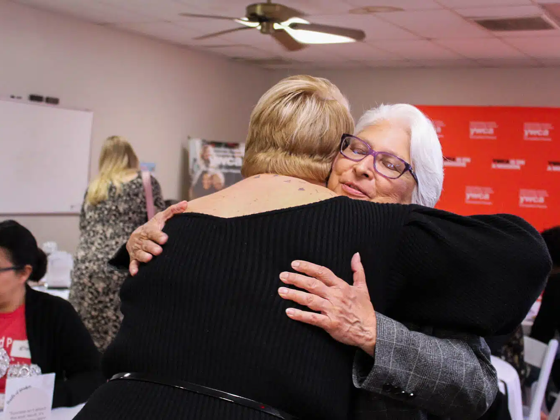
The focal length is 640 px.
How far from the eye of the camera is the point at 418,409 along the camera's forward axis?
116 cm

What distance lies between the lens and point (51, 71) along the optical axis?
238 inches

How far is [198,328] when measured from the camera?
1.02m

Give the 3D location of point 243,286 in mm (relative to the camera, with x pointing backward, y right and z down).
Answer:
(-1014, -59, 121)

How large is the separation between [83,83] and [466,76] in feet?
14.8

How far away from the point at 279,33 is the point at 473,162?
9.40 ft

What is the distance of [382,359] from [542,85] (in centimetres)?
715

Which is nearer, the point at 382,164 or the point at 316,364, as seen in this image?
the point at 316,364

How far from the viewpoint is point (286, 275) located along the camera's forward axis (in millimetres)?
1014

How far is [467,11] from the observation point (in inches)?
200

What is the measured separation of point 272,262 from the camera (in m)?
1.02

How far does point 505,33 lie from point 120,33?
3.90 meters

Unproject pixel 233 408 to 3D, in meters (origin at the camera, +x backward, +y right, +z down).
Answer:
(-0.96, -0.07, 0.30)

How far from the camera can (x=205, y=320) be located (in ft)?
3.33

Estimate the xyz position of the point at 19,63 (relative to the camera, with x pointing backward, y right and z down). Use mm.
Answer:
(-5744, -2338, -1316)

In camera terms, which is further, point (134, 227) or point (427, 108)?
point (427, 108)

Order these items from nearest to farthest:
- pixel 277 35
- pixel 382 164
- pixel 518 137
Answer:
pixel 382 164
pixel 277 35
pixel 518 137

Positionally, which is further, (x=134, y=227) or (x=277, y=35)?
(x=277, y=35)

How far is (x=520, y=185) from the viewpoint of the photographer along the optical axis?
22.2 feet

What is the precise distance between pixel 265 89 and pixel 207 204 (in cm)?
820

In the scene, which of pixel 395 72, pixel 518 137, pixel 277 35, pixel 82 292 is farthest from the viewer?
pixel 395 72

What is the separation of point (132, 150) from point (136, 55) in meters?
3.16

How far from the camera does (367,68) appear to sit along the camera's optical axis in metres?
8.39
